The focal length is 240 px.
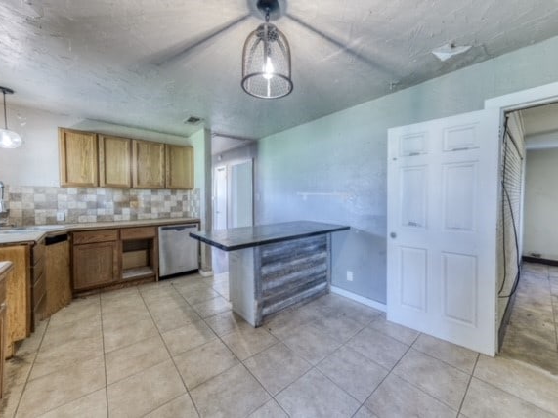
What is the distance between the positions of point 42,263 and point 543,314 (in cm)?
514

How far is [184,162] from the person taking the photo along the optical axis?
3.97 meters

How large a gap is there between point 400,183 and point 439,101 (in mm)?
803

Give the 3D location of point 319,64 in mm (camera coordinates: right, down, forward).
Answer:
(326, -1166, 1927)

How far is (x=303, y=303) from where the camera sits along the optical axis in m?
2.76

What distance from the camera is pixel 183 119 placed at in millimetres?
3254

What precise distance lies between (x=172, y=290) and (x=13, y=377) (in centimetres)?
156

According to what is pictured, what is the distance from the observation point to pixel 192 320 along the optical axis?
2.43 metres

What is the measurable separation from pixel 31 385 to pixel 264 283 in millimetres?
1720

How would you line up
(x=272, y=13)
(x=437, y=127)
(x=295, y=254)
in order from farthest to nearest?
1. (x=295, y=254)
2. (x=437, y=127)
3. (x=272, y=13)

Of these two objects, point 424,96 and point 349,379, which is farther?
point 424,96

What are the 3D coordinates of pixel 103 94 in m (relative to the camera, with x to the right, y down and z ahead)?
(-1.78, -1.16, 2.47)

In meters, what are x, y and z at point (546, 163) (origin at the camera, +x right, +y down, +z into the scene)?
(5.01, -0.85, 4.35)

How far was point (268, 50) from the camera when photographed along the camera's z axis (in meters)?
1.25

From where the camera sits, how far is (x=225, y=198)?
570cm

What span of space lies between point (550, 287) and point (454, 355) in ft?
9.10

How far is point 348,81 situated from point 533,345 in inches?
110

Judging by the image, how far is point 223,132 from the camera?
387cm

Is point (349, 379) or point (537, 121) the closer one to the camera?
point (349, 379)

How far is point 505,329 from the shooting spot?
2215 millimetres

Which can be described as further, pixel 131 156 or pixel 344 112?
pixel 131 156

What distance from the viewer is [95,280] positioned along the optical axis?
9.87 feet

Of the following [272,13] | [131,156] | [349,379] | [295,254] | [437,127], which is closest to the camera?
[272,13]
